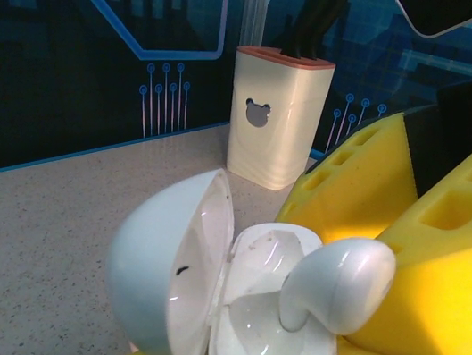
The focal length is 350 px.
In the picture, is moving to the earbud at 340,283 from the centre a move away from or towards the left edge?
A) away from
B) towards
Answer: A
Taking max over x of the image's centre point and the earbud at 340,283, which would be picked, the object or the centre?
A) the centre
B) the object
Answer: B
